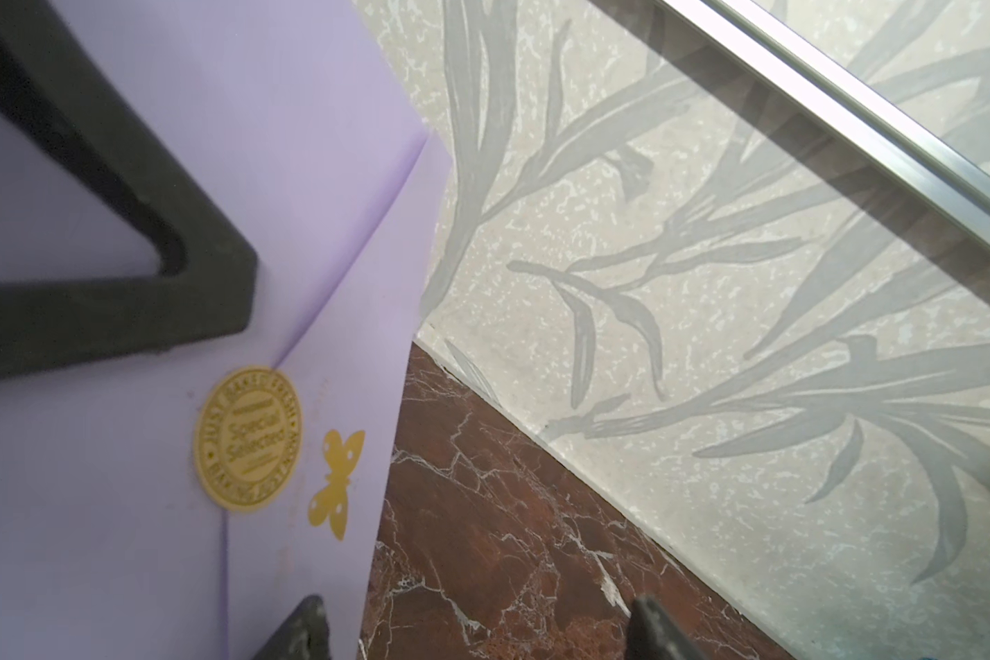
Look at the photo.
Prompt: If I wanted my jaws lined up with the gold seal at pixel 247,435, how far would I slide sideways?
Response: 1.7 in left.

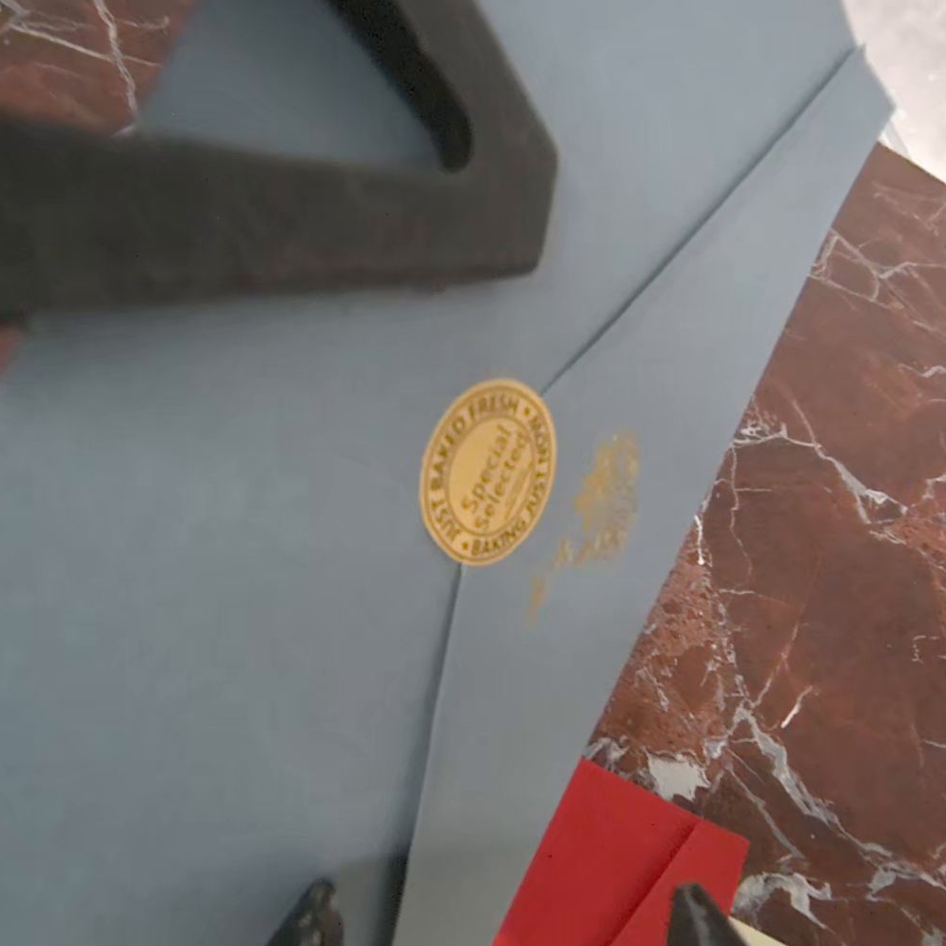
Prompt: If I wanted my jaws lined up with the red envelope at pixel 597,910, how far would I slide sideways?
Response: 1.1 in right.

